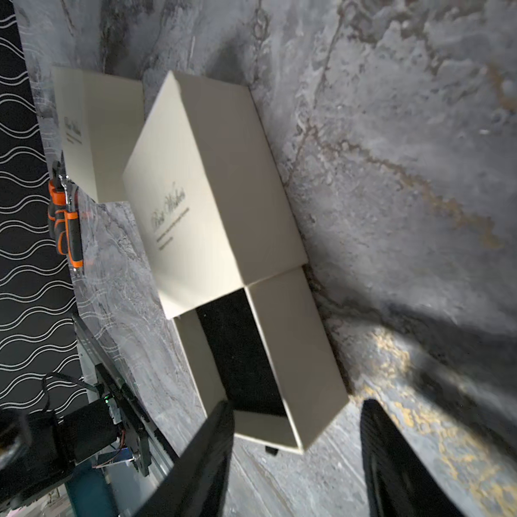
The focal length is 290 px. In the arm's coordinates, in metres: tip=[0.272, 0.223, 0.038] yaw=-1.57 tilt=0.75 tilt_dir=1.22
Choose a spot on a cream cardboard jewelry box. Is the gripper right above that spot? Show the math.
Cream cardboard jewelry box: at (204, 189)
Where the gripper would land: (354, 369)
Error right in the image ≈ -0.044 m
Error up in the image ≈ 0.067 m
Image right, in the arm's axes = (cos(yaw), sin(yaw)) = (cos(-1.57), sin(-1.57)) = (0.001, -1.000)
Image up, in the arm's axes = (-sin(yaw), cos(yaw)) = (1.000, 0.001)
Move = error right × image right + error up × image up = -0.044 × (0.001, -1.000) + 0.067 × (1.000, 0.001) = (0.067, 0.044) m
Goal = tip + move = (0.272, 0.223) + (0.067, 0.044) = (0.339, 0.267) m
Length of the move = √(0.067² + 0.044²) = 0.080 m
Lined up (within 0.02 m)? 0.080 ≥ 0.02, so no
